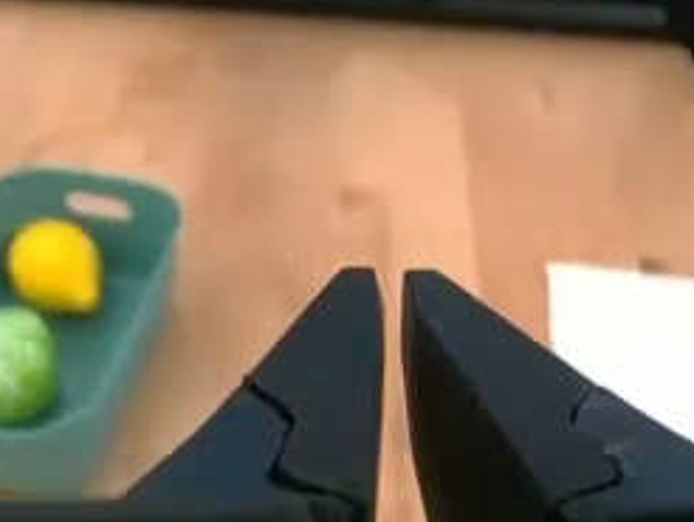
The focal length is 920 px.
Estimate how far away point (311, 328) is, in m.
0.088
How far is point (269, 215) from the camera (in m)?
0.533
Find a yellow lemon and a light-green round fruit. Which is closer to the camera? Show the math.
Yellow lemon: at (55, 252), depth ≈ 44.1 cm
Light-green round fruit: at (4, 345), depth ≈ 38.9 cm
Compare the depths: 38.9 < 44.1
Answer: light-green round fruit
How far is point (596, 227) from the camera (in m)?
0.540
